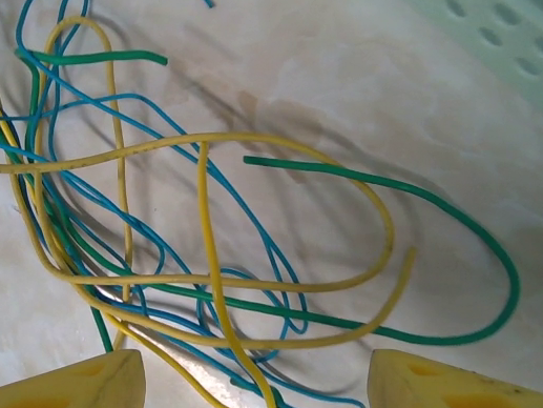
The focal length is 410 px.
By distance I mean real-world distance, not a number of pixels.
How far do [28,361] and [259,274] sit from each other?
11.9 centimetres

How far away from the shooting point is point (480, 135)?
15.7cm

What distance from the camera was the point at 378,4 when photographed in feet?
0.549

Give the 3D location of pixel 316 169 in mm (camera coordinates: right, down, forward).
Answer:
(18, -13, 165)

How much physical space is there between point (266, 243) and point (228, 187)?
28mm

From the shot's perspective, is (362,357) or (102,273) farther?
(102,273)

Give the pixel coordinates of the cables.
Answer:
[202, 230]

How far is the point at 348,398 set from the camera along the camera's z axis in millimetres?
159

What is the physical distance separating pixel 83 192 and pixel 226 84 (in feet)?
0.264

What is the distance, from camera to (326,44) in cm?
17.0

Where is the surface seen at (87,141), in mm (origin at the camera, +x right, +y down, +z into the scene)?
(-85, -29, 187)

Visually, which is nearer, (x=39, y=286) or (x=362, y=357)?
(x=362, y=357)

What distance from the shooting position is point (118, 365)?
7.9 centimetres

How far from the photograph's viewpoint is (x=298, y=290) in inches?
6.18

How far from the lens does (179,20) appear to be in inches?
7.20

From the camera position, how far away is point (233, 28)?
0.584 feet

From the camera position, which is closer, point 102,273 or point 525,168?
point 525,168

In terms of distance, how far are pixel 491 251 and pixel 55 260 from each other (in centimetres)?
17.9
